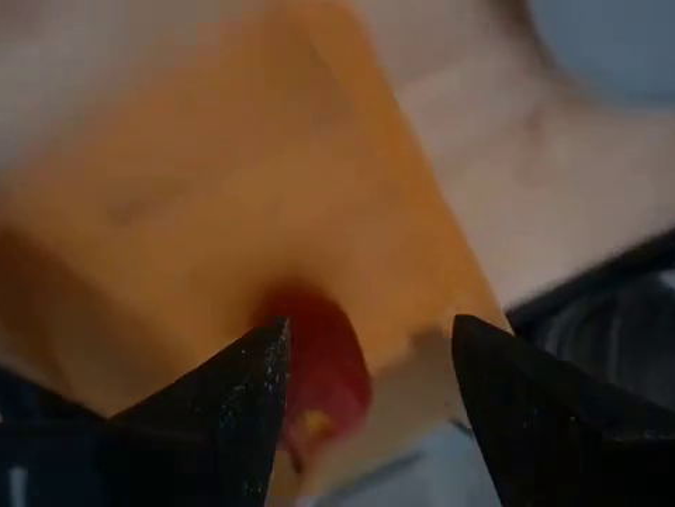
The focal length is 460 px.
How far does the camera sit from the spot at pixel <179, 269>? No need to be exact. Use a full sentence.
The range from the camera to the spot at pixel <179, 269> is 256 millimeters.
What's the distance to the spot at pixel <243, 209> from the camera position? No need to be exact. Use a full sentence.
The camera depth at the spot at pixel <243, 209> is 246 millimeters.
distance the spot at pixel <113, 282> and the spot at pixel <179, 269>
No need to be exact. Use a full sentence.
The direct distance between the spot at pixel <113, 282> and the spot at pixel <179, 269> works out to 36 millimeters.
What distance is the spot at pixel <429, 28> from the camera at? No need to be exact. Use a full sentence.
The spot at pixel <429, 28> appears at a camera distance of 218 millimeters.
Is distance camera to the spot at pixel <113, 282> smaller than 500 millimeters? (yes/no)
yes
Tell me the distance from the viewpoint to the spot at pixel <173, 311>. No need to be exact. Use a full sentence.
Along the camera's viewing axis, the spot at pixel <173, 311> is 273 millimeters out.
